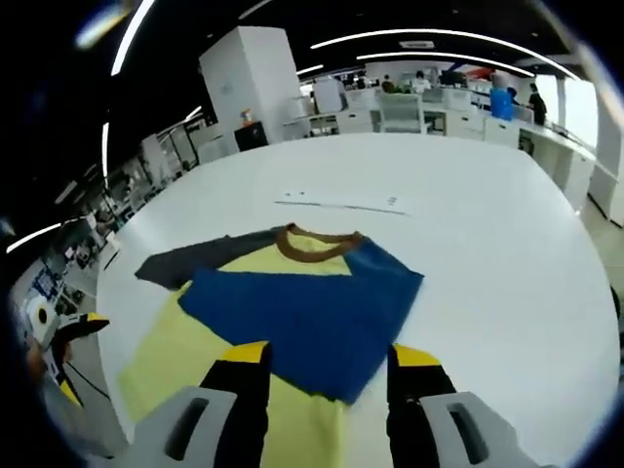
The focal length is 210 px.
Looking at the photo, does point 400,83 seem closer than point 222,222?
No

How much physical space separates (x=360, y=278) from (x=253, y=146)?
265.2 cm

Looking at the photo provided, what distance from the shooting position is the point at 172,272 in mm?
345

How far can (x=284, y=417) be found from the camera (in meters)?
0.137

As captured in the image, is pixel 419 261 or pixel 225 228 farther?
pixel 225 228

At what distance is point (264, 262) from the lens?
0.970ft

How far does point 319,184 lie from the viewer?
0.465 meters

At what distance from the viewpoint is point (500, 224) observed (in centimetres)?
24.4

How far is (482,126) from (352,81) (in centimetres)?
347.6

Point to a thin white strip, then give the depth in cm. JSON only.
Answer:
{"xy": [342, 203], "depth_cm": 37.9}

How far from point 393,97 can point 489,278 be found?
2046 mm

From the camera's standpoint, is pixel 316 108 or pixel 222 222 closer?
pixel 222 222

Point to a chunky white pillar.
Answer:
(252, 74)

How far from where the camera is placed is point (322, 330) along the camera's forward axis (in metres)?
0.196

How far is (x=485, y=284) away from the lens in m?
0.186

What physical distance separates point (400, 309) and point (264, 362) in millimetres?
150

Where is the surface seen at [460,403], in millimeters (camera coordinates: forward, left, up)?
(45, -47, -53)

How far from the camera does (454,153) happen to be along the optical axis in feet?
1.586

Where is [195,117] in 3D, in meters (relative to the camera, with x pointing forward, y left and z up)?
(3.938, 3.512, 3.645)
